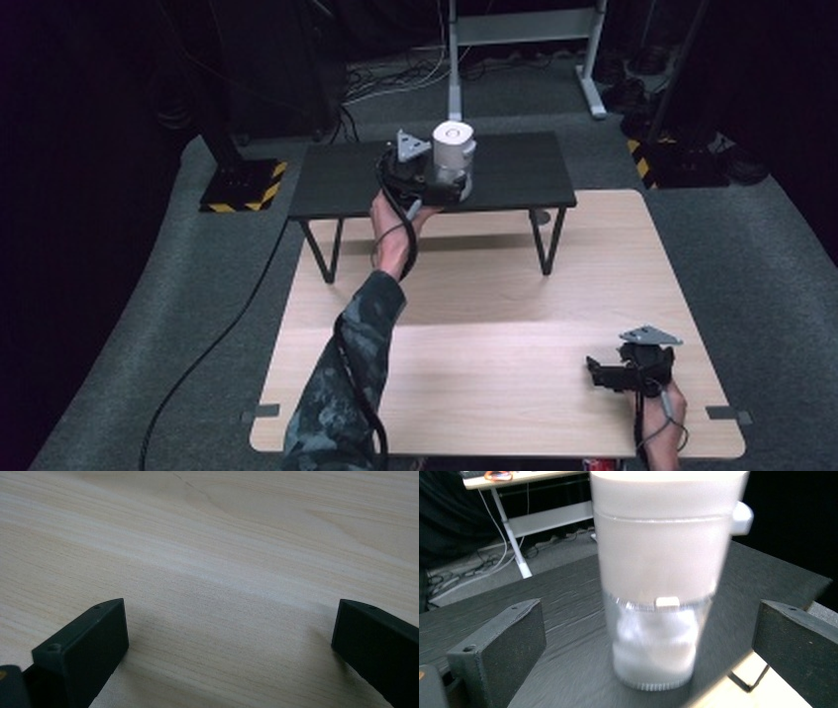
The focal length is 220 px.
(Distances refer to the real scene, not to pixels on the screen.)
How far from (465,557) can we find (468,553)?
4.7cm

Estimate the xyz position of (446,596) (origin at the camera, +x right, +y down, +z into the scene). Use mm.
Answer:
(-1356, 46, 1581)

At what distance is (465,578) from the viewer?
173.7 centimetres

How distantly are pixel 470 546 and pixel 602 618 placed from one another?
2004mm

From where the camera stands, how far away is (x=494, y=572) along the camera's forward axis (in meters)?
1.803

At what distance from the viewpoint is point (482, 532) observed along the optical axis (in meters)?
1.833

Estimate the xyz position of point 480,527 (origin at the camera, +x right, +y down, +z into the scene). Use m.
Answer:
(-1.253, -0.525, 1.802)

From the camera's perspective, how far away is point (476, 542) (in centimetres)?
184.0

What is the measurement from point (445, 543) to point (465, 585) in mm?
387

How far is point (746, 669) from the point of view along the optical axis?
1.076 ft

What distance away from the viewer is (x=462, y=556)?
1.836m

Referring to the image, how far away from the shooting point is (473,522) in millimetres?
1750

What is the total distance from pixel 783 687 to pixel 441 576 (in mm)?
2316

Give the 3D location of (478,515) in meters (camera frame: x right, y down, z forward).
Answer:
(-1.232, -0.608, 1.749)

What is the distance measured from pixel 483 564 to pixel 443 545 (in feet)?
0.978

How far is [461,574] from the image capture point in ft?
5.855

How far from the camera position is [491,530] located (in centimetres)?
185.9
